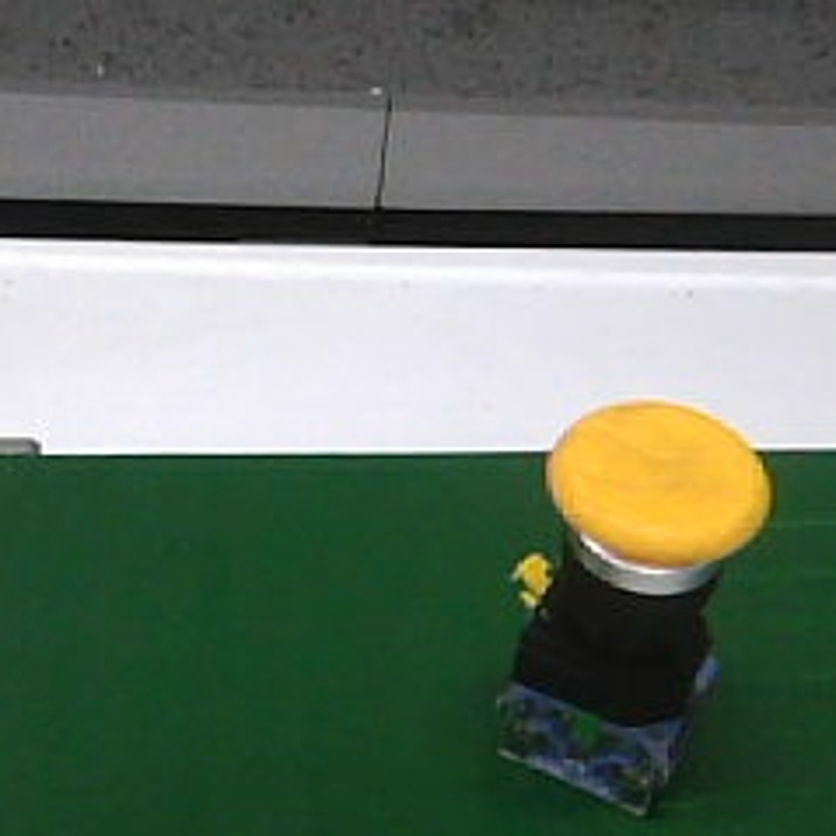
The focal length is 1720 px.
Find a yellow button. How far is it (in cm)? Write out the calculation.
Position in the image: (652, 480)
Opposite edges: (574, 425), (749, 542)
Size in pixels = sqrt((749 - 574)^2 + (542 - 425)^2) = 211 px
Actual size: about 3.8 cm
Depth = focal length * actual size / size in pixels = 1720 * 3.8 / 211 = 31.0 cm
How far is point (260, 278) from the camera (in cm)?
55.9
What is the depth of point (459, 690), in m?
0.359
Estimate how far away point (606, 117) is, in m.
0.551
